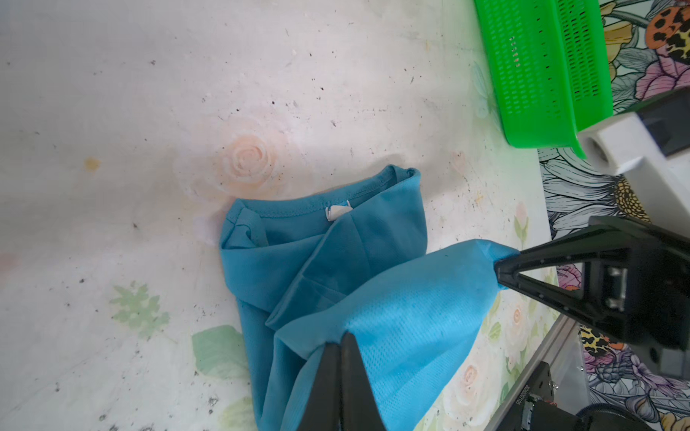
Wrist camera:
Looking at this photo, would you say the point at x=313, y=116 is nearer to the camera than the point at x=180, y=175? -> No.
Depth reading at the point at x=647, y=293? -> 16.2 cm.
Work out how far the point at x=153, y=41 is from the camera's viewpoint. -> 16.0 cm.
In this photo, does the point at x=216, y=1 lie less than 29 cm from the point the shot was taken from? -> Yes.
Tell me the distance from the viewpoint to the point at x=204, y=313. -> 17.3 cm.
